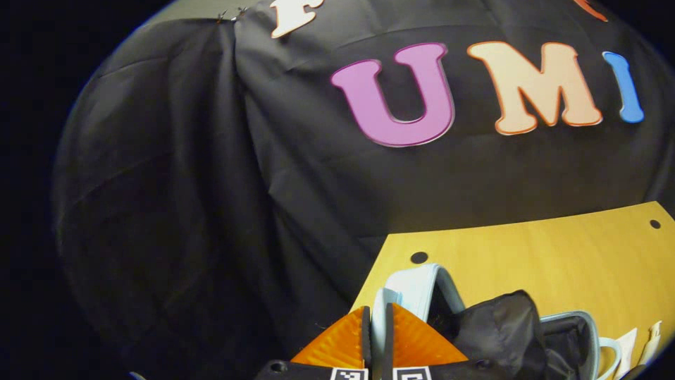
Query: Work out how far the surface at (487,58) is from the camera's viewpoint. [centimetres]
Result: The surface at (487,58) has a depth from the camera of 35.4 cm.
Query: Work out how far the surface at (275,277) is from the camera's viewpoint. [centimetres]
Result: The surface at (275,277) has a depth from the camera of 76.6 cm.
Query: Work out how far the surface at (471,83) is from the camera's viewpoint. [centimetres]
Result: The surface at (471,83) has a depth from the camera of 40.9 cm.
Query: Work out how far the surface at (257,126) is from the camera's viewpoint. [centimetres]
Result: The surface at (257,126) has a depth from the camera of 72.6 cm.
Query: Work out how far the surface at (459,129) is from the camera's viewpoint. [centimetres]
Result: The surface at (459,129) has a depth from the camera of 48.2 cm.
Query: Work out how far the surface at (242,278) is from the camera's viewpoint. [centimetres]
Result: The surface at (242,278) has a depth from the camera of 67.2 cm.
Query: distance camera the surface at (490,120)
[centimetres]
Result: The surface at (490,120) lies at roughly 43.4 cm from the camera.
